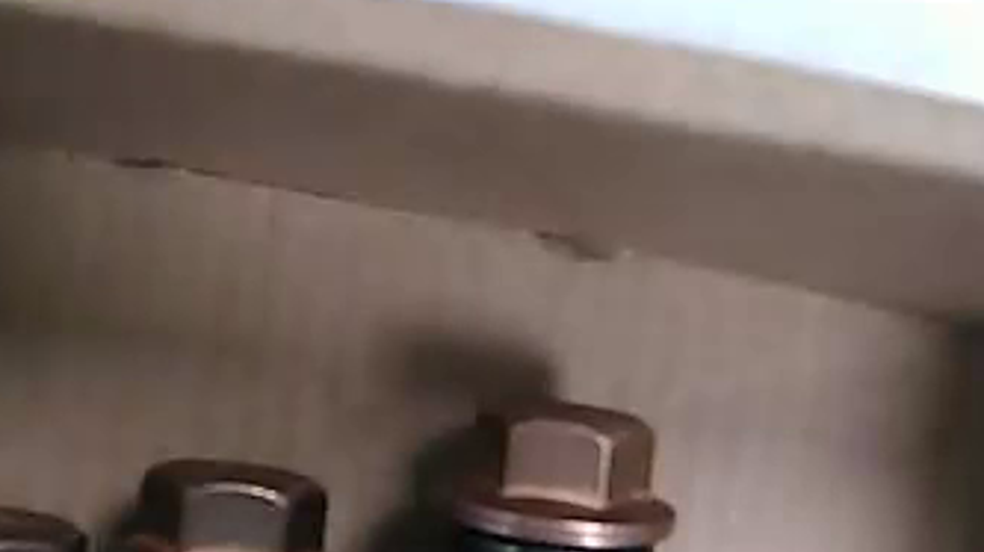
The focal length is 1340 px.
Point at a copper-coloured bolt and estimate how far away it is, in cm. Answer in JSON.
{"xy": [223, 532], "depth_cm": 11.3}
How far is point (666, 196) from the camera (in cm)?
10.1
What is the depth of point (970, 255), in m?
0.10
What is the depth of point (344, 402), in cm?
12.6
